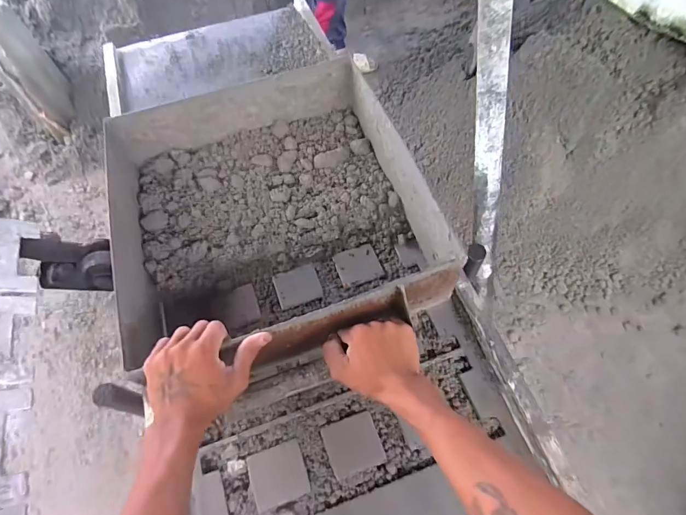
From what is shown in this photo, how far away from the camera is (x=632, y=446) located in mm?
1376

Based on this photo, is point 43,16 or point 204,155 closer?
point 204,155

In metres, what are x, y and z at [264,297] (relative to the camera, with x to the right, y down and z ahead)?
(-0.130, 0.067, 0.670)

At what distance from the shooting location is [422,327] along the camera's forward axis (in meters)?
0.64

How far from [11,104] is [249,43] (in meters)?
1.77

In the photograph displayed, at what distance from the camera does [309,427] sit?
0.57m

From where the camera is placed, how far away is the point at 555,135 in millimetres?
1539

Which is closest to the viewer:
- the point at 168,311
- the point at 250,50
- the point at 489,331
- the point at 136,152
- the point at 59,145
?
the point at 489,331

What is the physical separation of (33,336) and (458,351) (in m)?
1.71

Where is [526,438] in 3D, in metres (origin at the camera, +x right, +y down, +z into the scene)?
(0.247, 0.244, 0.549)

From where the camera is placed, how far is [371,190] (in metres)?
0.73

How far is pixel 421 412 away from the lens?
0.43m

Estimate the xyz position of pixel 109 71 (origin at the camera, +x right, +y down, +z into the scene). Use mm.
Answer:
(-563, -449, 979)

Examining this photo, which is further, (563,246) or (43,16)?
(43,16)

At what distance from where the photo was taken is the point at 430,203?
58.4 cm

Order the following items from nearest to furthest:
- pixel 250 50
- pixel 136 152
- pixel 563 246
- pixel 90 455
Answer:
pixel 136 152 → pixel 250 50 → pixel 90 455 → pixel 563 246

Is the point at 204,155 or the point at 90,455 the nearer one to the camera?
the point at 204,155

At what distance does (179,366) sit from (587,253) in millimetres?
1614

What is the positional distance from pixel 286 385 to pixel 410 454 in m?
0.20

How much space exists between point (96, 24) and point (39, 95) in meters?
0.54

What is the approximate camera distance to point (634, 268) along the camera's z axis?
1.59m

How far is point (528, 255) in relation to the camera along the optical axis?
5.151 feet

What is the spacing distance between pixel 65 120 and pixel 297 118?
1.72 m
